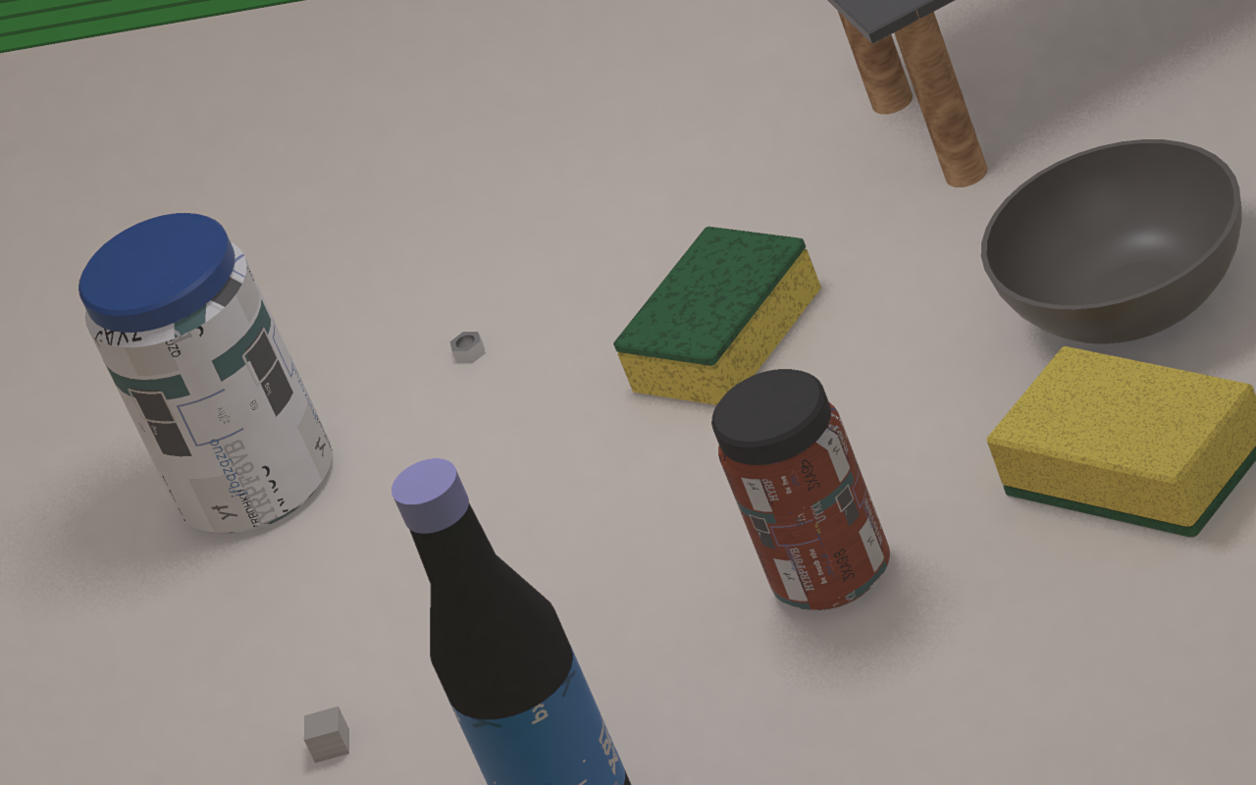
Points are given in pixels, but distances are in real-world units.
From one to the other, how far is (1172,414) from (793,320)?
0.902ft

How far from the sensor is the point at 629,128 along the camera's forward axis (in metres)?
2.754

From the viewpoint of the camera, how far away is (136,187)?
112.91 inches

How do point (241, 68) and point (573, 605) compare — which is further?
point (241, 68)

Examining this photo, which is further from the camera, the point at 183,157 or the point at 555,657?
the point at 183,157

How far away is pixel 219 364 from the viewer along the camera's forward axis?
2.511m

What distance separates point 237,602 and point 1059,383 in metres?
0.442

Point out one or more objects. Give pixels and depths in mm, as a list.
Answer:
- jar (800, 490): 2330 mm
- block (326, 734): 2405 mm

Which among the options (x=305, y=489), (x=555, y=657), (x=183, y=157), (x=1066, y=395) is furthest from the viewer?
(x=183, y=157)

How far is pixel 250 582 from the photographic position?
2544mm

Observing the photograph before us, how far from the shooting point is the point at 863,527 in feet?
7.746

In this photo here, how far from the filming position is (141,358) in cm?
250.4

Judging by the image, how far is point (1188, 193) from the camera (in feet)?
8.205

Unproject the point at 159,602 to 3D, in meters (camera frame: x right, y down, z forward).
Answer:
(-0.240, 0.108, 2.555)

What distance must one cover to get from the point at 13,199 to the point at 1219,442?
2.820ft

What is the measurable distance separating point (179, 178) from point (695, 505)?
515 mm

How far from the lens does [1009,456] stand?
238.2 cm

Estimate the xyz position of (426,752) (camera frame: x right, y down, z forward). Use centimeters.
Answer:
(-9.7, 17.3, 239.5)
